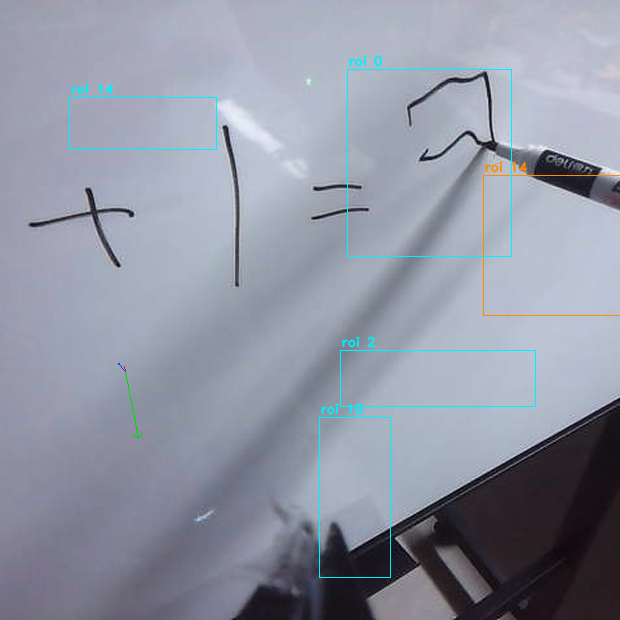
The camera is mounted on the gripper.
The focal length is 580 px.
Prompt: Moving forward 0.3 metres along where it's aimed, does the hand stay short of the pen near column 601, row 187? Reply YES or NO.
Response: NO

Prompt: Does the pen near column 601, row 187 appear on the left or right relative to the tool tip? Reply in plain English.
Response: Compared with the jaws, the pen near column 601, row 187 is off to the right.

